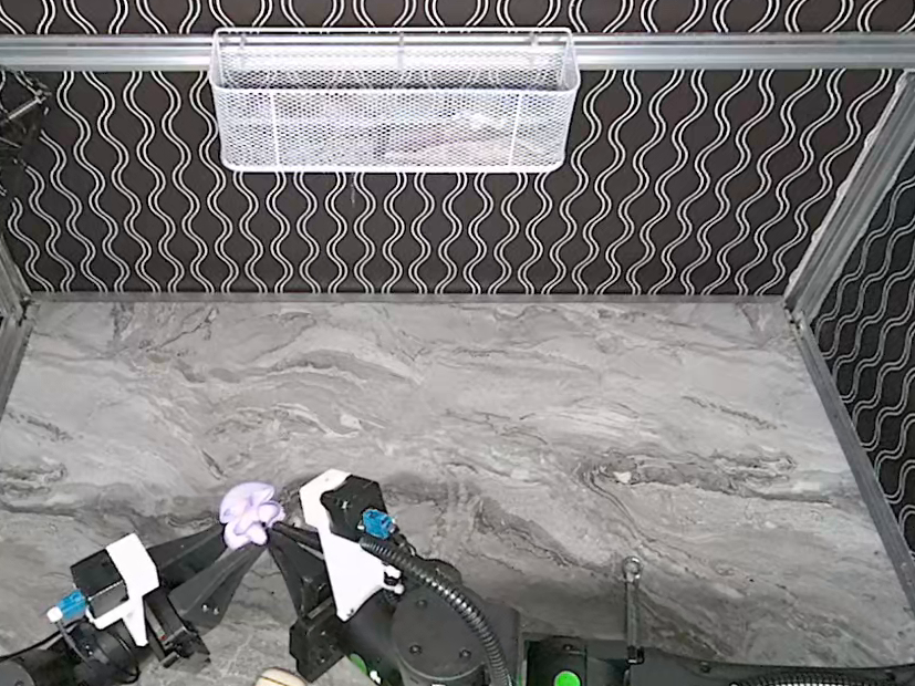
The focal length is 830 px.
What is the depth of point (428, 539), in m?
0.983
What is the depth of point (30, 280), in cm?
124.3
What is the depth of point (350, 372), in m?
1.146
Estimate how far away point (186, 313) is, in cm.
121.5
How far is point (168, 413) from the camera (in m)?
1.102
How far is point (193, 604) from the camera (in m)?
0.589
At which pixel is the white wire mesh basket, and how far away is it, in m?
(409, 101), 1.039 m
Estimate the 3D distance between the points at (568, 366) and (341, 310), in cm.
33.8
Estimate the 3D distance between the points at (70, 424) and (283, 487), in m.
0.301
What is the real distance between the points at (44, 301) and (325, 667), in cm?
88.0
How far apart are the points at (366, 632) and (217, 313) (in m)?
0.765
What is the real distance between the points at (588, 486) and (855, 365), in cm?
43.7
